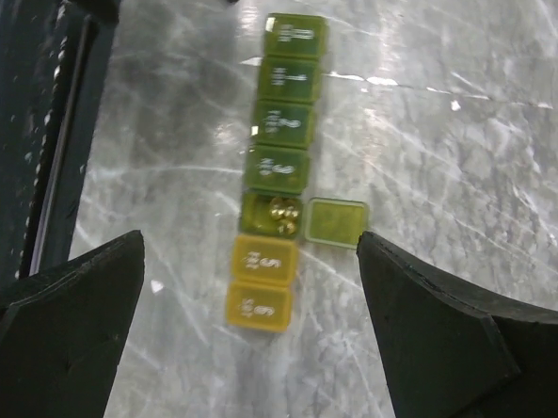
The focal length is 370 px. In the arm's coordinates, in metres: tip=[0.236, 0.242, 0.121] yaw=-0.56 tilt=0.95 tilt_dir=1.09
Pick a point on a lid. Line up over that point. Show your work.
Lid: pixel (335, 221)
Where the gripper would land: (272, 234)
Offset right in the image ≈ 0.039 m
Offset up in the image ≈ 0.008 m
Image right, in the arm's axes = (cos(yaw), sin(yaw)) = (cos(-0.56), sin(-0.56)) = (0.847, -0.531)
Image up, in the arm's axes = (-sin(yaw), cos(yaw)) = (0.531, 0.847)
Move = offset right × image right + offset up × image up = 0.039 × (0.847, -0.531) + 0.008 × (0.531, 0.847) = (0.037, -0.014) m
New position = tip + move = (0.236, 0.242) + (0.037, -0.014) = (0.273, 0.228) m
Distance to move = √(0.037² + (-0.014)²) = 0.040 m
Lined up already (within 0.02 m)? 0.040 ≥ 0.02, so no
